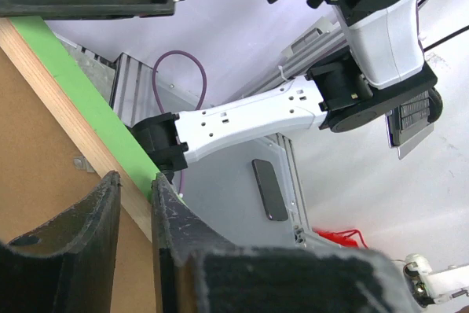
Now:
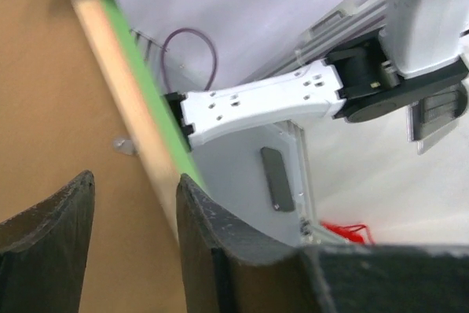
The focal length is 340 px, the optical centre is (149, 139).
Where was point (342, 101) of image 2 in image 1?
[326, 112]
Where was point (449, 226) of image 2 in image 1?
[438, 227]
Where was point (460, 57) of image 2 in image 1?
[425, 66]
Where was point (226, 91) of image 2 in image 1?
[216, 109]
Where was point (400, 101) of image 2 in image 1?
[379, 110]
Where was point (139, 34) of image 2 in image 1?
[130, 56]
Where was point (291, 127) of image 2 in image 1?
[280, 139]
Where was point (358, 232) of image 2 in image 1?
[352, 237]
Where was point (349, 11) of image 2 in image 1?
[326, 28]
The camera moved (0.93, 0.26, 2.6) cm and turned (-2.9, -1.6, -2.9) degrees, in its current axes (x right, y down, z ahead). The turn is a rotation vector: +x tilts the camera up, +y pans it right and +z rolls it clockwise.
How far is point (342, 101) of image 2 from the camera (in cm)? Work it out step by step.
Match in image 1: (326, 112)
Lens distortion: small
Without the rotation = (326, 112) rotated by (2.9, 1.6, 2.9) degrees = (341, 103)
Parallax in y = 103 - 101 = 2 px, too small to triangulate
Depth by eye ≈ 40.2 cm
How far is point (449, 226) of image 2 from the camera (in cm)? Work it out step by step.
Match in image 1: (438, 227)
Lens distortion: too large to triangulate
Depth by eye ≈ 162.5 cm
